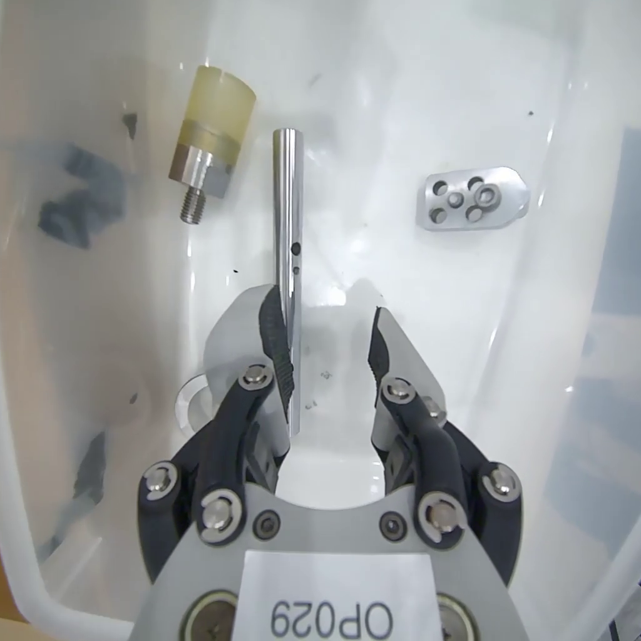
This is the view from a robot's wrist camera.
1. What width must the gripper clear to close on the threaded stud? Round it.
1 in.
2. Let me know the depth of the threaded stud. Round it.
5 in.
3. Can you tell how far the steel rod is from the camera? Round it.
5 in.
